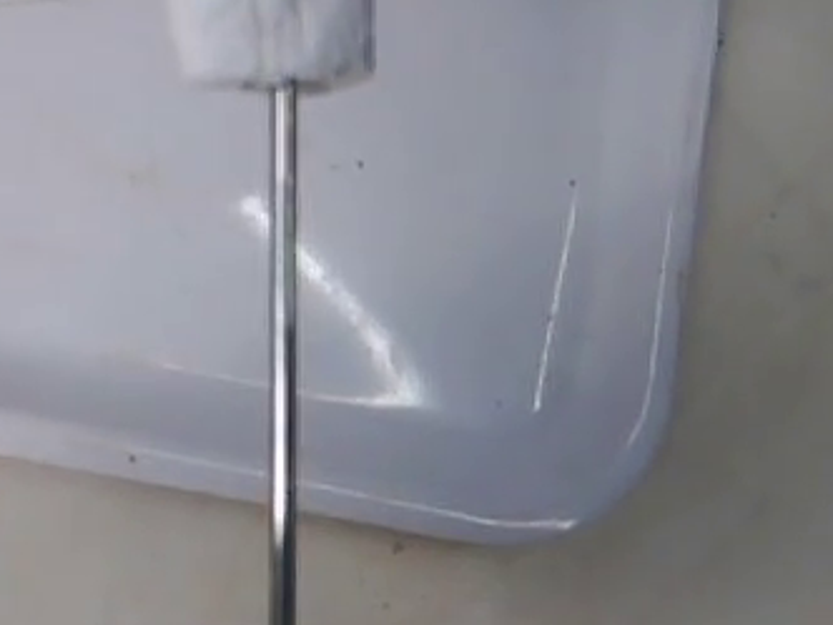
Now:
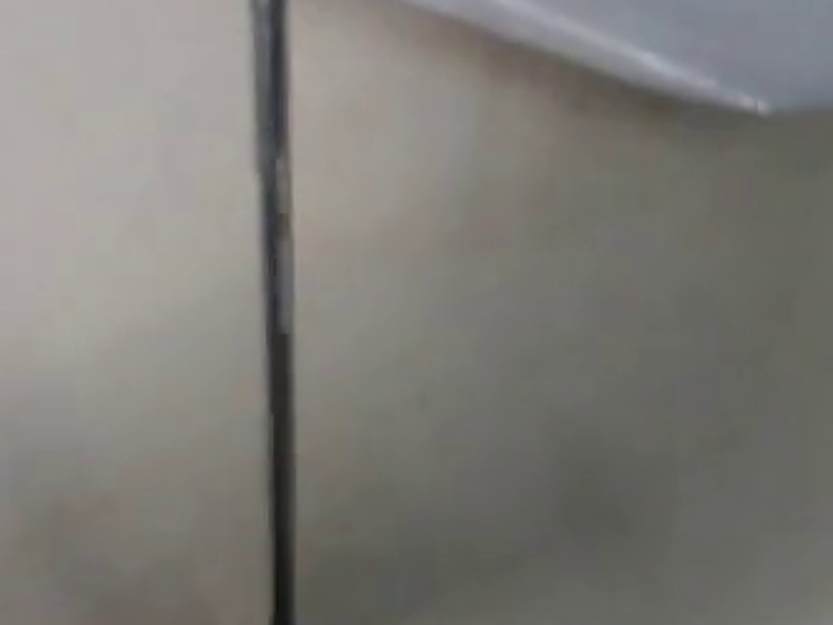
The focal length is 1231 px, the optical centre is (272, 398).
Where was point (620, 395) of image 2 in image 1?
out of view
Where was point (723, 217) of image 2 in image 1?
[526, 619]
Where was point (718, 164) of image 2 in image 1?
[515, 582]
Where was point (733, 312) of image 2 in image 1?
out of view
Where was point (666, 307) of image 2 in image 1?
out of view
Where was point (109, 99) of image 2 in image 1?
[68, 594]
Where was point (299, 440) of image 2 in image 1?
out of view
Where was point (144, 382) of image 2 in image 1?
out of view
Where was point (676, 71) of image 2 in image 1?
[462, 529]
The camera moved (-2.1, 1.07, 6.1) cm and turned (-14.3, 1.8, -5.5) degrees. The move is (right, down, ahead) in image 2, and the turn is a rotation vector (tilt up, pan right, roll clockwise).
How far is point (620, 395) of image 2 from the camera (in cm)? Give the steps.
Match in image 1: out of view, so can't triangulate
Depth by eye ~ 15.4 cm
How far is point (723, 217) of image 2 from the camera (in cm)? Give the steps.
Match in image 1: (526, 619)
Lens distortion: small
Without the rotation = (526, 619) rotated by (14.3, -1.8, 5.5) degrees = (475, 330)
Shift in x = 475 - 723 = -248 px
Pixels from centre = 475 - 272 = 203 px
Depth = (focal length * move right - pixels from centre * move ahead) / shift = (1231 * (-2.1) - 203 * 6.1) / (-248) = (-2585.1 - 1238.3) / (-248) = -3823.4 / (-248) = 15.4 cm
